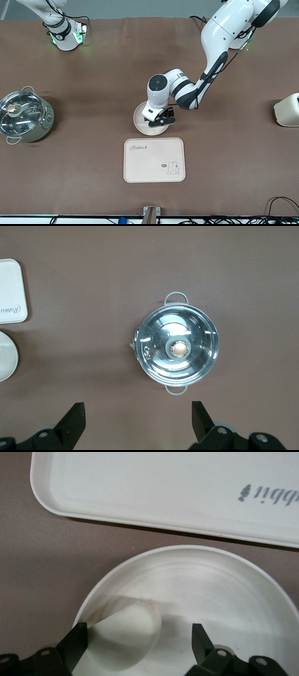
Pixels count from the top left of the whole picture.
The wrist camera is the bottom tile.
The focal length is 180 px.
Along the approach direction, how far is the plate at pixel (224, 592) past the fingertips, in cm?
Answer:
0.5 centimetres.
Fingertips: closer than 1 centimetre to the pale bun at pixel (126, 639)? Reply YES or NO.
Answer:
NO.
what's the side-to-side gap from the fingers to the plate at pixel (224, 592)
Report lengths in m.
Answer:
0.078 metres right.
